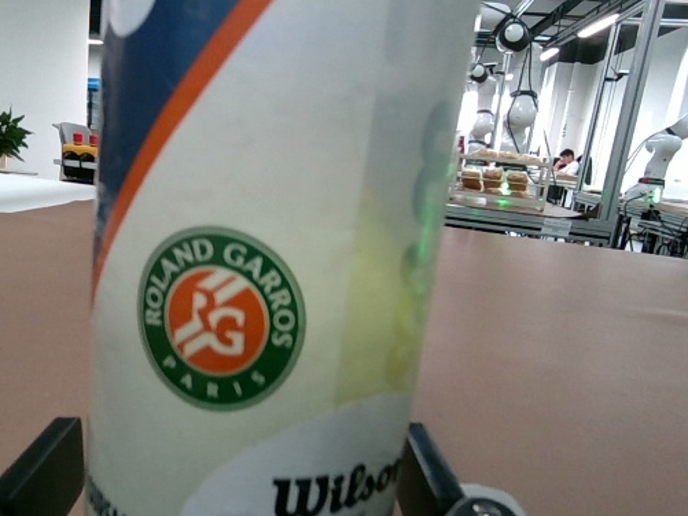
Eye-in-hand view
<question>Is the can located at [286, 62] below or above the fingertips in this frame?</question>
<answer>above</answer>
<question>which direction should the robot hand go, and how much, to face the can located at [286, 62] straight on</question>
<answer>right: 1.2 cm, then up: 9.6 cm</answer>
